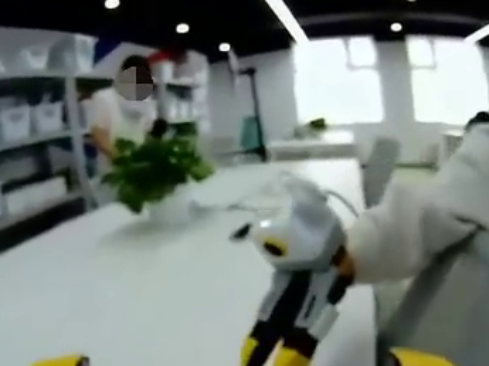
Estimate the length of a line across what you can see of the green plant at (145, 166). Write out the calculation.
Physical size ≈ 28.7 cm
Endpoints: (111, 185), (193, 142)
Size in pixels = sqrt((193 - 111)^2 + (185 - 142)^2) = 93 px
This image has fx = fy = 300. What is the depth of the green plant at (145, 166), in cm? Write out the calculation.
Distance from the camera = focal length * physical size / size in pixels = 300 * 28.7 / 93 = 92.6 cm
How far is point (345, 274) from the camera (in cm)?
27.6
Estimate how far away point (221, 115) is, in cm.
486.0
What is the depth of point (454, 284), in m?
0.266
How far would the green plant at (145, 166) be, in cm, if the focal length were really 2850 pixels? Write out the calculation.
Distance from the camera = focal length * physical size / size in pixels = 2850 * 28.7 / 93 = 879.5 cm
